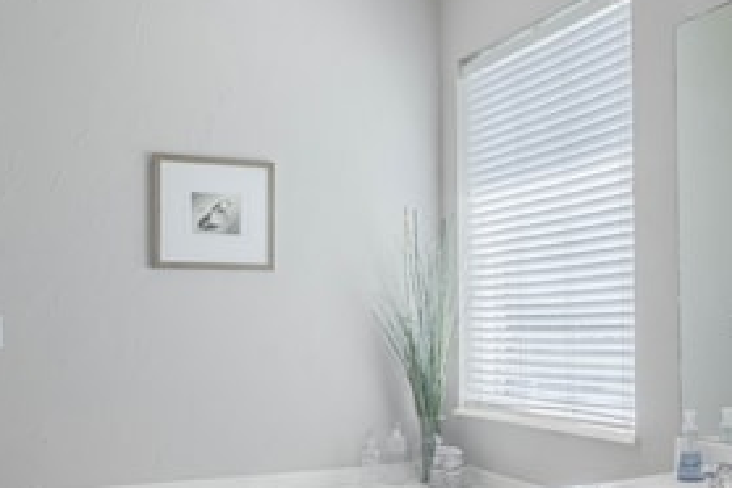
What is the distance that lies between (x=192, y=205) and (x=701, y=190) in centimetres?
187

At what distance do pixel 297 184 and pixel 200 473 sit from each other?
45.1 inches

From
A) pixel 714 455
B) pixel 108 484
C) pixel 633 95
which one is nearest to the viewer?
pixel 714 455

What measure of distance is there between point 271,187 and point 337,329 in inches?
23.7

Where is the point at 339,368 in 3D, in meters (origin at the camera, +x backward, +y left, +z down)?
(-3.73, 0.10, 0.49)

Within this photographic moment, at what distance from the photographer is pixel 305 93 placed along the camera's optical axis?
3761 millimetres

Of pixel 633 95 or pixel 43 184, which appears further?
pixel 43 184

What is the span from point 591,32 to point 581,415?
1267mm

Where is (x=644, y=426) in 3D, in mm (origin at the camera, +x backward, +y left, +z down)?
(-2686, -827, 542)

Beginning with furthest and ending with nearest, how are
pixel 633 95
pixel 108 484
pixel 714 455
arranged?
pixel 108 484
pixel 633 95
pixel 714 455

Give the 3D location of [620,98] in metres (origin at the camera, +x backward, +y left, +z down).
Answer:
(-2.91, -0.80, -0.46)

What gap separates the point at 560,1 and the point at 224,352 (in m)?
1.74

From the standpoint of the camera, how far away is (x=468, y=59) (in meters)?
3.78

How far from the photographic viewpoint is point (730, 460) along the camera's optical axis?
2313 mm

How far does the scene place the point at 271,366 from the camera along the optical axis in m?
3.63

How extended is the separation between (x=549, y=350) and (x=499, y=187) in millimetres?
699

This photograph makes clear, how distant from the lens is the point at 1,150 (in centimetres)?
337

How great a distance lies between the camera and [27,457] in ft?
10.9

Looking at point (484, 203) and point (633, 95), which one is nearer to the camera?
point (633, 95)

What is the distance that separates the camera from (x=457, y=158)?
151 inches

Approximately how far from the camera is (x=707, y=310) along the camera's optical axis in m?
2.48

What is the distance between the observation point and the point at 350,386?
3.73 metres
